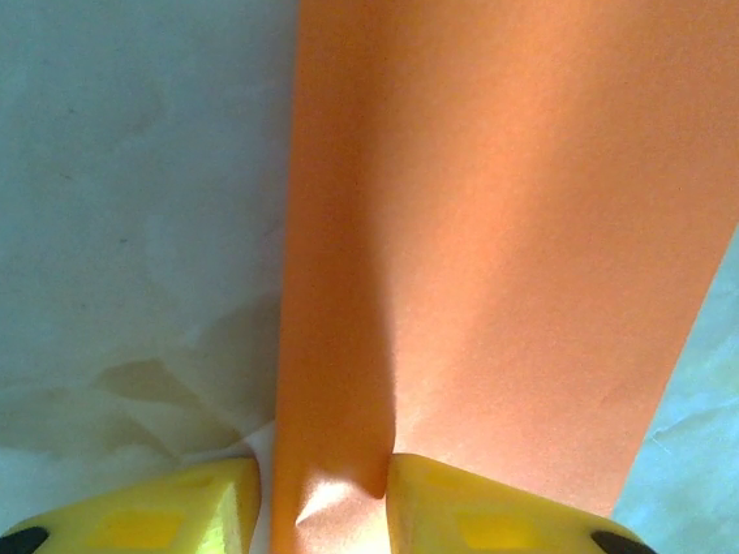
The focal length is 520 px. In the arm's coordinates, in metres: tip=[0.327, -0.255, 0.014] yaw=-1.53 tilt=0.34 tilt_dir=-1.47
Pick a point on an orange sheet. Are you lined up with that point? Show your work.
Orange sheet: pixel (514, 207)
Going straight down, the gripper lands at: (317, 477)
Error right in the picture ~ 0.033 m
Error up in the picture ~ 0.048 m
Picture right, in the arm's axes = (cos(yaw), sin(yaw)) = (cos(-1.53), sin(-1.53)) = (0.041, -0.999)
Picture up, in the arm's axes = (-sin(yaw), cos(yaw)) = (0.999, 0.041)
Move = error right * picture right + error up * picture up = 0.033 * (0.041, -0.999) + 0.048 * (0.999, 0.041) = (0.049, -0.031) m
Goal = tip + move = (0.327, -0.255) + (0.049, -0.031) = (0.376, -0.286) m
Distance to move = sqrt(0.049**2 + (-0.031)**2) = 0.058 m
Lined up (within 0.02 m)? 0.058 >= 0.02, so no
